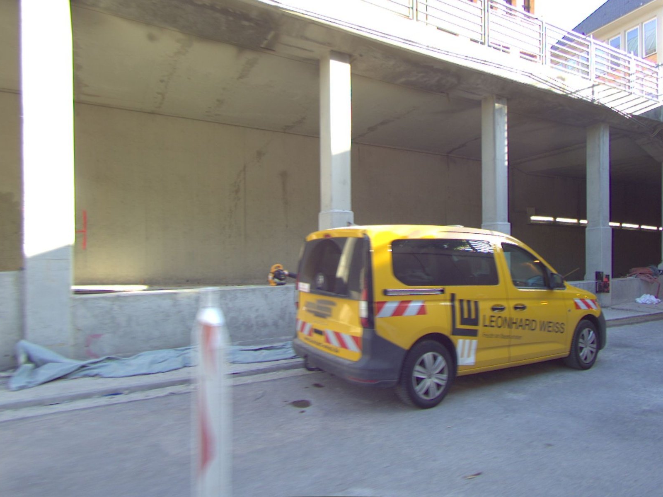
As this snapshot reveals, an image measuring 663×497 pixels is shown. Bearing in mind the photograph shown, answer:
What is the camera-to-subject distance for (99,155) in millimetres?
9390

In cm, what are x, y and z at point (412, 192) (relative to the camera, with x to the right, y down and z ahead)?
(278, -185, 1393)

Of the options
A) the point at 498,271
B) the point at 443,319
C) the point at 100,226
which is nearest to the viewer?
the point at 443,319

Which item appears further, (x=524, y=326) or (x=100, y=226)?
(x=100, y=226)

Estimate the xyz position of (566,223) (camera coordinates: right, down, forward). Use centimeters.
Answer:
(1041, -108, 1797)

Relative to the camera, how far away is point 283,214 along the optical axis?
38.3ft

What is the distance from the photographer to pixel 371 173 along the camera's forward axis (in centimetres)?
1310

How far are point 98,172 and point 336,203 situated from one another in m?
5.99

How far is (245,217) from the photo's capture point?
11113 mm

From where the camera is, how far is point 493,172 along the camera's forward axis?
894cm

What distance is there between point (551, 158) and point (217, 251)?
12.6 m

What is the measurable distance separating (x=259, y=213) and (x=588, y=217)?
29.7ft

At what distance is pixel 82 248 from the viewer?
9226 mm

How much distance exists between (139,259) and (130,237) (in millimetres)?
510

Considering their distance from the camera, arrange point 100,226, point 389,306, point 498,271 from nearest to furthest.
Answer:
point 389,306
point 498,271
point 100,226

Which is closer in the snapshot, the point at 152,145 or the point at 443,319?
the point at 443,319

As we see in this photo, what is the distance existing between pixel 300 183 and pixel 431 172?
202 inches

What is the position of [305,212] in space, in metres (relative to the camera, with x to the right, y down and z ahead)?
(-0.78, -1.01, 11.98)

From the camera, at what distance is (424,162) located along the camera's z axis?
14.2 m

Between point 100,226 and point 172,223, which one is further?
point 172,223

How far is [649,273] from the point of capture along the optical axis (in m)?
12.2

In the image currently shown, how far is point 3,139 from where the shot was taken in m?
8.53

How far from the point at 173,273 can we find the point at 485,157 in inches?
310
